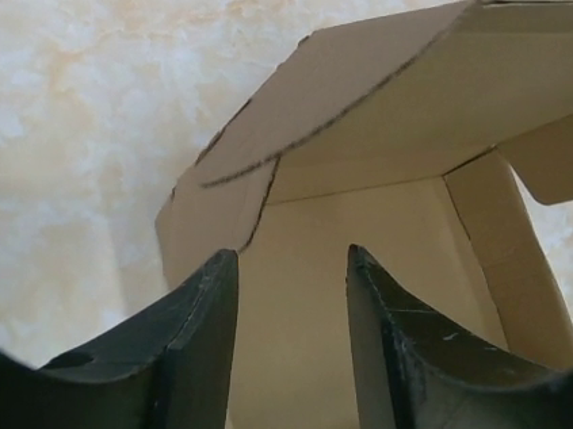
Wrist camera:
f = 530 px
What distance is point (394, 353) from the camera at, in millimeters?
I'd say 80 millimeters.
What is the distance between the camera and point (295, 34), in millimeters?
It's 439 millimeters away.
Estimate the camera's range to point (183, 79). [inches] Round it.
15 inches or so.
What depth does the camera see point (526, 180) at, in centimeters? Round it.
Estimated at 40 centimeters.
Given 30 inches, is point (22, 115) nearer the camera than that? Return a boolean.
true
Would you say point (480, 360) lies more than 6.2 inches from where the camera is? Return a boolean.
false
